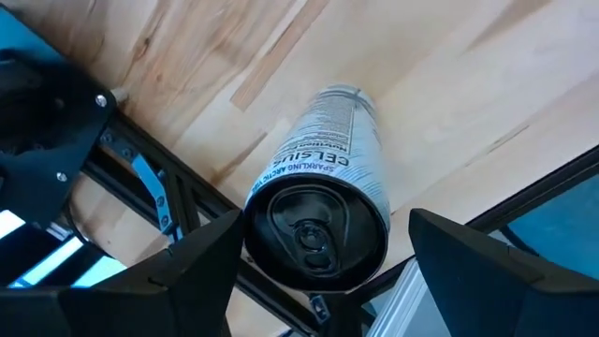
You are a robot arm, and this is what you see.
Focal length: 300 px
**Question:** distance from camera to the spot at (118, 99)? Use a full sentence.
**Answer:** The spot at (118, 99) is at a depth of 26.3 cm.

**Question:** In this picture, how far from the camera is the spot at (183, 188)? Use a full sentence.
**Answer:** The distance from the camera to the spot at (183, 188) is 27.7 cm.

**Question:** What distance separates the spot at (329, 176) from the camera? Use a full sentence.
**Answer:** From where the picture was taken, the spot at (329, 176) is about 9.8 cm away.

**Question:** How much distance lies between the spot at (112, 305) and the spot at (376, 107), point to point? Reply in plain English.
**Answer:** Straight-line distance, the spot at (112, 305) to the spot at (376, 107): 22.5 cm.

